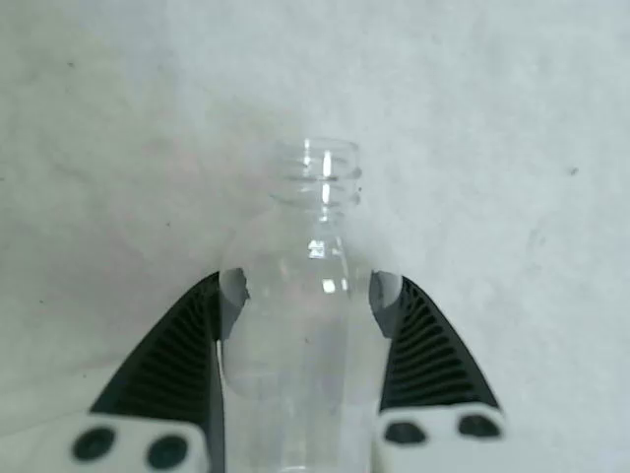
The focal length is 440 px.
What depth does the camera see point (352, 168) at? approx. 12.2 centimeters
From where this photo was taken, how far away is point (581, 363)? approx. 14.1 centimeters
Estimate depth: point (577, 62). approx. 11.9 centimeters
